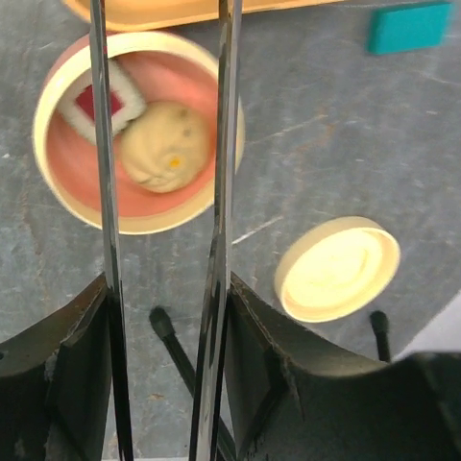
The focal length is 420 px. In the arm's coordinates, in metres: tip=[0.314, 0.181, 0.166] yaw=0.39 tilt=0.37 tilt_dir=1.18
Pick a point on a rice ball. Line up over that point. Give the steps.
Rice ball: pixel (160, 149)
Going straight down, the gripper lands at: (114, 139)
Error right in the image ≈ 0.025 m
Error up in the image ≈ -0.004 m
Image right, in the arm's axes = (cos(yaw), sin(yaw)) = (cos(0.39), sin(0.39)) = (0.925, 0.380)
Image up, in the arm's axes = (-sin(yaw), cos(yaw)) = (-0.380, 0.925)
Move = error right × image right + error up × image up = 0.025 × (0.925, 0.380) + (-0.004) × (-0.380, 0.925) = (0.025, 0.006) m
New position = tip + move = (0.314, 0.181) + (0.025, 0.006) = (0.339, 0.187) m
Length of the move = √(0.025² + 0.006²) = 0.026 m
Lined up to begin with (within 0.02 m)? 0.026 ≥ 0.02, so no
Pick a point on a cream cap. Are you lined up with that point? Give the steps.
Cream cap: pixel (336, 269)
Going straight down, the gripper lands at: (114, 139)
Error right in the image ≈ 0.201 m
Error up in the image ≈ -0.160 m
Image right, in the arm's axes = (cos(yaw), sin(yaw)) = (cos(0.39), sin(0.39)) = (0.925, 0.380)
Image up, in the arm's axes = (-sin(yaw), cos(yaw)) = (-0.380, 0.925)
Move = error right × image right + error up × image up = 0.201 × (0.925, 0.380) + (-0.160) × (-0.380, 0.925) = (0.247, -0.072) m
New position = tip + move = (0.314, 0.181) + (0.247, -0.072) = (0.561, 0.109) m
Length of the move = √(0.247² + (-0.072)²) = 0.257 m
Lined up (within 0.02 m)? 0.257 ≥ 0.02, so no
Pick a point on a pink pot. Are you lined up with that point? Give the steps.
Pink pot: pixel (75, 178)
Going straight down, the gripper lands at: (114, 139)
Error right in the image ≈ -0.027 m
Error up in the image ≈ -0.023 m
Image right, in the arm's axes = (cos(yaw), sin(yaw)) = (cos(0.39), sin(0.39)) = (0.925, 0.380)
Image up, in the arm's axes = (-sin(yaw), cos(yaw)) = (-0.380, 0.925)
Move = error right × image right + error up × image up = -0.027 × (0.925, 0.380) + (-0.023) × (-0.380, 0.925) = (-0.016, -0.032) m
New position = tip + move = (0.314, 0.181) + (-0.016, -0.032) = (0.298, 0.149) m
Length of the move = √((-0.016)² + (-0.032)²) = 0.036 m
Lined up (within 0.02 m)? 0.036 ≥ 0.02, so no
